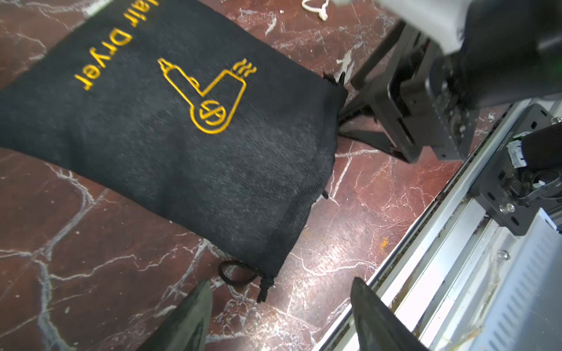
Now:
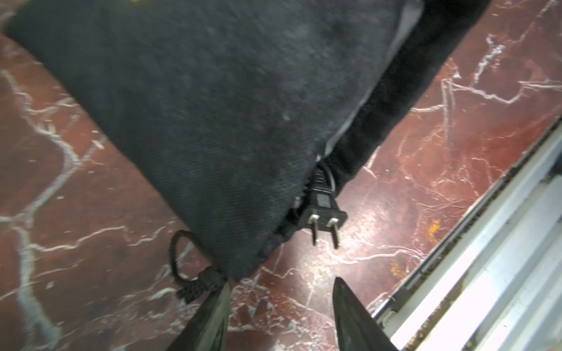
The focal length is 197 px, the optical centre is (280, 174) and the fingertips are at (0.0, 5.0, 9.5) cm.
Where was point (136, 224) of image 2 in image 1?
[144, 252]
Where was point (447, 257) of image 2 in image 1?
[396, 266]
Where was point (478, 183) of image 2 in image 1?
[415, 207]
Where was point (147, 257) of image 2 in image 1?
[154, 280]
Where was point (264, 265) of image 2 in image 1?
[253, 281]
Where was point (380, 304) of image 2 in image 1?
[345, 307]
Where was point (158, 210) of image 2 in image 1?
[163, 240]
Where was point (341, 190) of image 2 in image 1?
[313, 217]
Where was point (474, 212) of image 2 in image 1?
[415, 229]
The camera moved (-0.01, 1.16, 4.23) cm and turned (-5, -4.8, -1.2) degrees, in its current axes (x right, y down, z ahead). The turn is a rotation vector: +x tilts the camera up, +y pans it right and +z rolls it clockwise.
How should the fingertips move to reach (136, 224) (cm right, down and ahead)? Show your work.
Same point in image 1: (144, 252)
Lens distortion: small
With the camera's turn undone = (144, 252) rotated by (5, 4.8, 1.2) degrees = (169, 227)
Disparity in x = 169 − 136 = 33 px
Pixels from centre = 169 − 280 = -111 px
Depth = (focal length × move right − pixels from centre × move ahead) / disparity = (197 × (-0.01) − (-111) × 4.23) / 33 = (-1.97 − (-469.53)) / 33 = 467.56 / 33 = 14.2 cm
Right of the camera ≈ -10.4 cm
Down from the camera ≈ 3.4 cm
Offset = (right, down, depth) − fingertips = (-10.4, 3.4, 14.2) − (0.0, 5.0, 9.5) = (-10.4, -1.6, 4.7) cm
Between the fingers? no
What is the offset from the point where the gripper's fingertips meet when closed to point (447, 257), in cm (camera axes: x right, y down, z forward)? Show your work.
Same point in image 1: (396, 266)
Lens distortion: small
With the camera's turn undone = (396, 266) rotated by (5, 4.8, 1.2) degrees = (413, 253)
Disparity in x = 413 − 447 = -34 px
Pixels from centre = 413 − 280 = 133 px
Depth = (focal length × move right − pixels from centre × move ahead) / disparity = (197 × (-0.01) − 133 × 4.23) / (-34) = (-1.97 − 562.59) / (-34) = -564.56 / (-34) = 16.6 cm
Right of the camera ≈ 14.1 cm
Down from the camera ≈ 6.6 cm
Offset = (right, down, depth) − fingertips = (14.1, 6.6, 16.6) − (0.0, 5.0, 9.5) = (14.1, 1.6, 7.1) cm
Between the fingers? no
